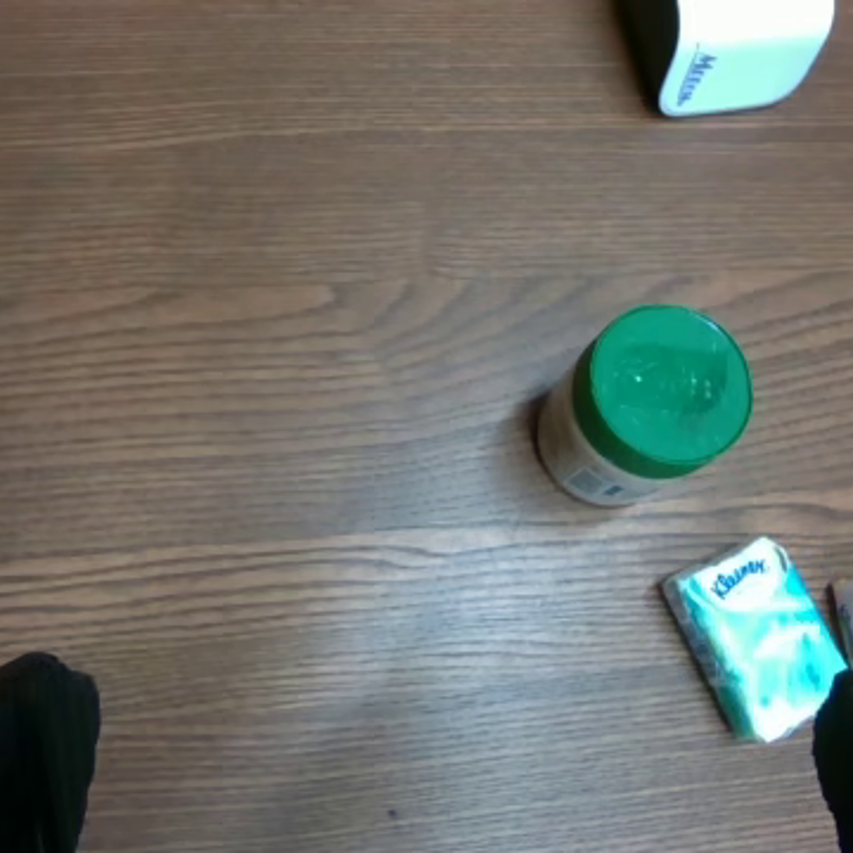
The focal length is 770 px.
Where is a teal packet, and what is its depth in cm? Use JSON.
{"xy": [759, 636], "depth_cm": 32.5}
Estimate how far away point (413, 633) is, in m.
0.34
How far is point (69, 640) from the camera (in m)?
0.32
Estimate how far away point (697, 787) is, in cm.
33.3
